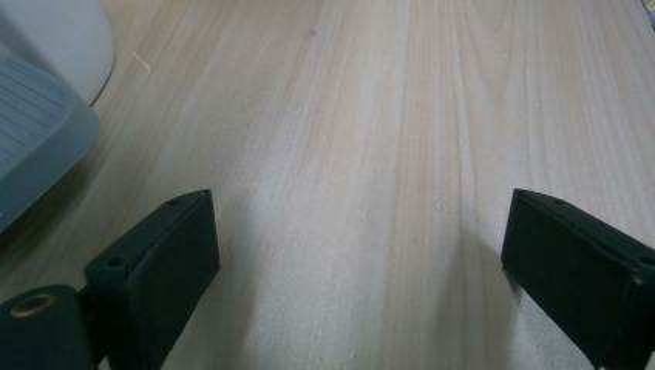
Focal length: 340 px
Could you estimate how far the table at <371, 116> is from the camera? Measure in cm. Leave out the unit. 12.7
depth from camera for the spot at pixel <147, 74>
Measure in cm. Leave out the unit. 13.6
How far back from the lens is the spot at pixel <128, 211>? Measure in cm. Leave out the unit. 10.8
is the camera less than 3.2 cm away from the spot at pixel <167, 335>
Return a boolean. false
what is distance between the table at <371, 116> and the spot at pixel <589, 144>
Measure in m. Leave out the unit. 0.081
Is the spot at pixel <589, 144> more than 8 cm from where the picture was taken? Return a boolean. true
